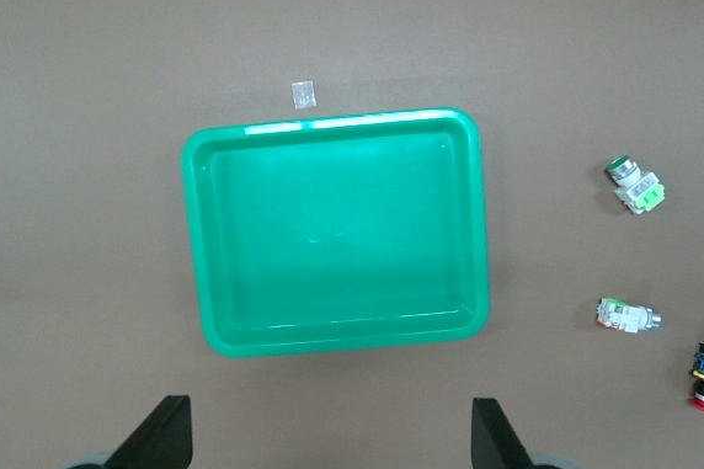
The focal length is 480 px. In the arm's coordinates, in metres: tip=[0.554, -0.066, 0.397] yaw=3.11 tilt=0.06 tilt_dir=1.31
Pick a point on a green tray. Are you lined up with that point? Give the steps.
Green tray: at (336, 236)
Spot straight below the gripper: (359, 231)
Offset right in the image: about -0.027 m
Offset up in the image: about -0.006 m
Image right, in the arm's axes = (cos(yaw), sin(yaw)) = (cos(3.11), sin(3.11)) = (-1.000, 0.032)
Image up, in the arm's axes = (-sin(yaw), cos(yaw)) = (-0.032, -1.000)
Move = offset right * image right + offset up * image up = -0.027 * (-1.000, 0.032) + (-0.006) * (-0.032, -1.000) = (0.027, 0.005) m
Target = tip + move = (0.554, -0.066) + (0.027, 0.005) = (0.581, -0.061) m
Length of the move = sqrt(0.027^2 + 0.005^2) = 0.027 m
Lined up (within 0.02 m)? 0.027 >= 0.02, so no
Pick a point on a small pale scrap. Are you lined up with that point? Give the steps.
Small pale scrap: at (303, 92)
Spot straight below the gripper: (359, 231)
Offset right in the image: about -0.061 m
Offset up in the image: about 0.162 m
Image right, in the arm's axes = (cos(yaw), sin(yaw)) = (cos(3.11), sin(3.11)) = (-1.000, 0.032)
Image up, in the arm's axes = (-sin(yaw), cos(yaw)) = (-0.032, -1.000)
Move = offset right * image right + offset up * image up = -0.061 * (-1.000, 0.032) + 0.162 * (-0.032, -1.000) = (0.056, -0.164) m
Target = tip + move = (0.554, -0.066) + (0.056, -0.164) = (0.610, -0.230) m
Length of the move = sqrt(0.056^2 + (-0.164)^2) = 0.173 m
Lined up (within 0.02 m)? 0.173 >= 0.02, so no
